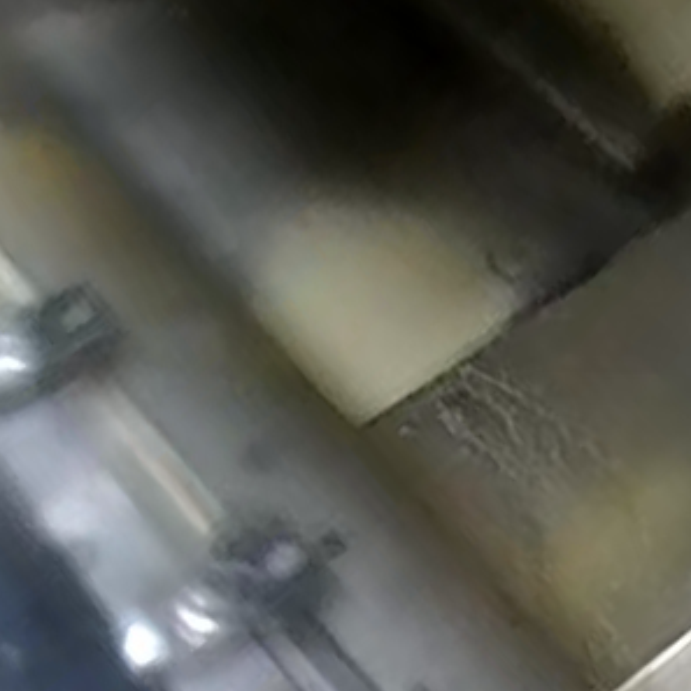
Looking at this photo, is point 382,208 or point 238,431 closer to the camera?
point 238,431

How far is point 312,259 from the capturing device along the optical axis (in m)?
1.529

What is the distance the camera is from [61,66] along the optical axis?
1.522m

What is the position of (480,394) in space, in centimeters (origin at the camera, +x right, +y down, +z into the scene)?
(11.2, 4.2, 124.6)

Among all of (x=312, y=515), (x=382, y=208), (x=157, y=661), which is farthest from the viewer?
(x=382, y=208)

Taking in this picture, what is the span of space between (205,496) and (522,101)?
0.868 m

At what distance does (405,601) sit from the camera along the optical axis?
0.750 meters

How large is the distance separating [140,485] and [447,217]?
2.721 ft

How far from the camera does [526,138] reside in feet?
5.053

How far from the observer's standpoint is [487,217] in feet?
5.028

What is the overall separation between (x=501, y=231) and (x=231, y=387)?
0.736 m

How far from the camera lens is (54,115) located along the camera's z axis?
1.519 meters

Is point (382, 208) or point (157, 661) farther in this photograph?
point (382, 208)

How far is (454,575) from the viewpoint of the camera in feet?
2.598

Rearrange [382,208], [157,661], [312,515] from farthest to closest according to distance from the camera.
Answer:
[382,208]
[312,515]
[157,661]

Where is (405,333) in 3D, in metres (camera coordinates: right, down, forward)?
(0.059, -0.011, 1.489)

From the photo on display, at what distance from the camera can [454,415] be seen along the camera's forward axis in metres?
1.227

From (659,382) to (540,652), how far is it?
0.530 m

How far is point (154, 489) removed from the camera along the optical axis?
772mm

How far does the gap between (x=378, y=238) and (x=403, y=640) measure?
2.782ft

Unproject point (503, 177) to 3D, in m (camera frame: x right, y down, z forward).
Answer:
(0.160, -0.172, 1.542)

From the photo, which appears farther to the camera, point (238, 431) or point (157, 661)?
point (238, 431)

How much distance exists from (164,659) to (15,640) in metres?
0.069
